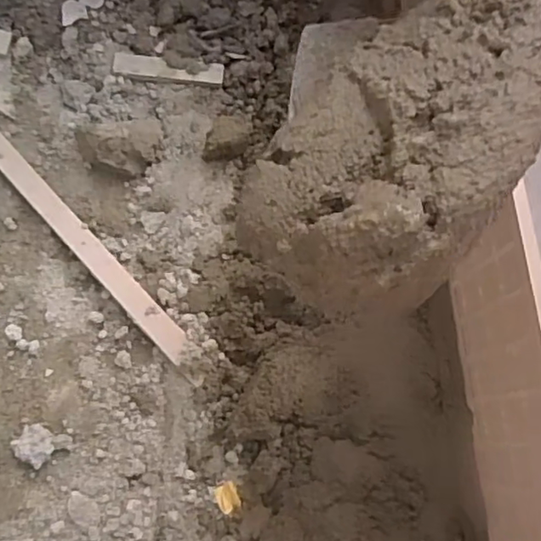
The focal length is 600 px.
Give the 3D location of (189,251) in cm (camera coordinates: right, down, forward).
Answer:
(-6.0, -1.4, 44.0)

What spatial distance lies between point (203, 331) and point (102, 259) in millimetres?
91

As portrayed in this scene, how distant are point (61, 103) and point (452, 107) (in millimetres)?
354

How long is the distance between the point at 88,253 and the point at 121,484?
0.161m

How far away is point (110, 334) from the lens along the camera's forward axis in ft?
1.412

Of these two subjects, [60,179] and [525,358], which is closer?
[525,358]

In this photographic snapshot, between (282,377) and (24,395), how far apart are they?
18.1 cm

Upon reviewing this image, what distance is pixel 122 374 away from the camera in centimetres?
42.2

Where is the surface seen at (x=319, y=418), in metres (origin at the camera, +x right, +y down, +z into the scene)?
(0.032, 0.099, 0.401)

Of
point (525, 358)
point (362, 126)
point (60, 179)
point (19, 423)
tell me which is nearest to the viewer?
point (362, 126)

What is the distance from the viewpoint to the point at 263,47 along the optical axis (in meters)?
0.492

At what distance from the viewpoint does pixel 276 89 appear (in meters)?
0.471

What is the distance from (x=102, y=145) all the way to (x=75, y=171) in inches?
1.35

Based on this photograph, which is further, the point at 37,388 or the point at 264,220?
the point at 37,388

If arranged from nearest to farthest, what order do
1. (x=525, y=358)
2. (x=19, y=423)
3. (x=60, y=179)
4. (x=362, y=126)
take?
(x=362, y=126), (x=525, y=358), (x=19, y=423), (x=60, y=179)

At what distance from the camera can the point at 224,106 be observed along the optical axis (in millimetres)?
483

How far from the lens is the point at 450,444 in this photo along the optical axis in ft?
1.286

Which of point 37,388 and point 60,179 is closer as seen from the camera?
point 37,388

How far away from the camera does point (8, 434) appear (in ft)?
1.316

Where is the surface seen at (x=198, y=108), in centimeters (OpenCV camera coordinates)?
(-5.7, -12.9, 47.8)

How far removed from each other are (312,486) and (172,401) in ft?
0.362

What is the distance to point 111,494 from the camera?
39.0 cm

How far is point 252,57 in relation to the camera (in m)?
0.488
